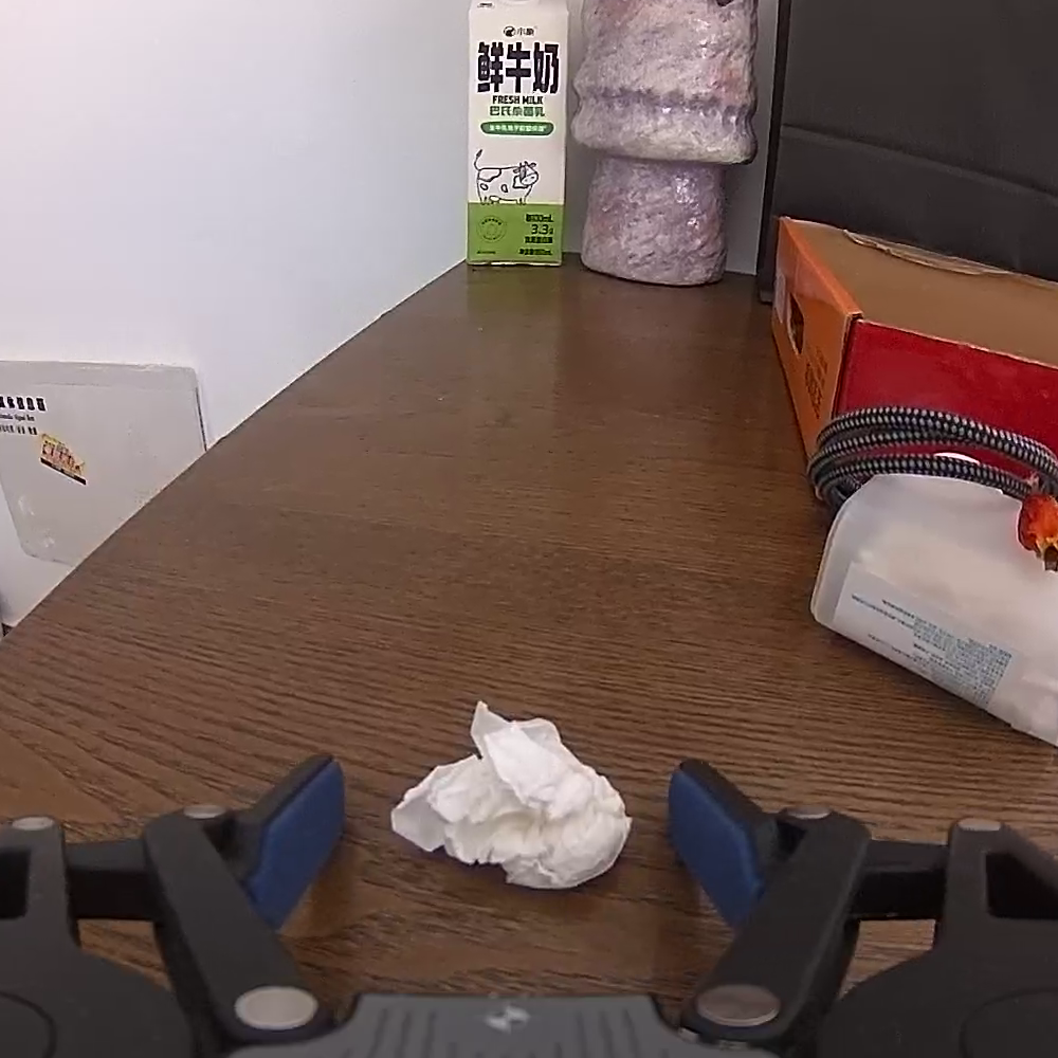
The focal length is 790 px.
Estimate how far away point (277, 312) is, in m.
0.737
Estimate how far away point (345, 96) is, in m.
0.595
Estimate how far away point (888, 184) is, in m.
0.437
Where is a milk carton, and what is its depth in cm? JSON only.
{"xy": [518, 15], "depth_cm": 44.8}
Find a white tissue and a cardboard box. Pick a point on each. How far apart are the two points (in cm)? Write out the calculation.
White tissue: pixel (525, 807), depth ≈ 14.3 cm
Cardboard box: pixel (989, 353), depth ≈ 22.1 cm
Difference across the image ≈ 19.6 cm
Depth difference = 22.1 - 14.3 = 7.8 cm
Distance = √(difference across the image² + depth difference²) = √(19.6² + 7.8²) = 21.1 cm
